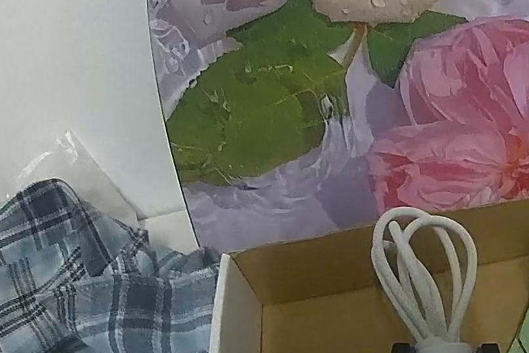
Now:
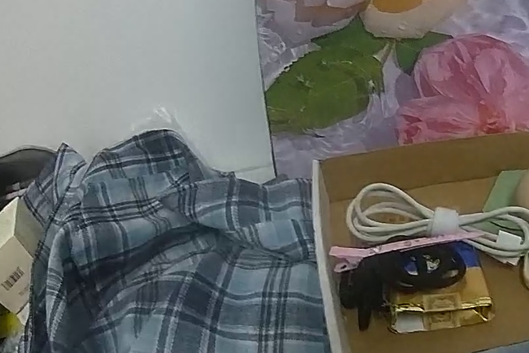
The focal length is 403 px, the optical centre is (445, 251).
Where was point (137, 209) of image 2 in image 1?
[21, 311]
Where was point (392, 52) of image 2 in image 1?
[361, 48]
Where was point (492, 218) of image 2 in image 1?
out of view
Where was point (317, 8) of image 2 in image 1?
out of view
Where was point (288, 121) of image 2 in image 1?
[201, 166]
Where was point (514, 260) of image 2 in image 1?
out of view
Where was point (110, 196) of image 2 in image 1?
out of view
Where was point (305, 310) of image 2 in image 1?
out of view
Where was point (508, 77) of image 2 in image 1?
out of view
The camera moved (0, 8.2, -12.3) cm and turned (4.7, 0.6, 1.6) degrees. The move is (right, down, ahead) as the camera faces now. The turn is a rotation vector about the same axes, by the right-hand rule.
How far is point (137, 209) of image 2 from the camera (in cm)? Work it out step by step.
Match in image 1: (21, 311)
Lens distortion: too large to triangulate
Depth ≈ 23.6 cm
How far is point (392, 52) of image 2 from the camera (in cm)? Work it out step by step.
Match in image 1: (361, 48)
Lens distortion: too large to triangulate
Depth ≈ 29.7 cm
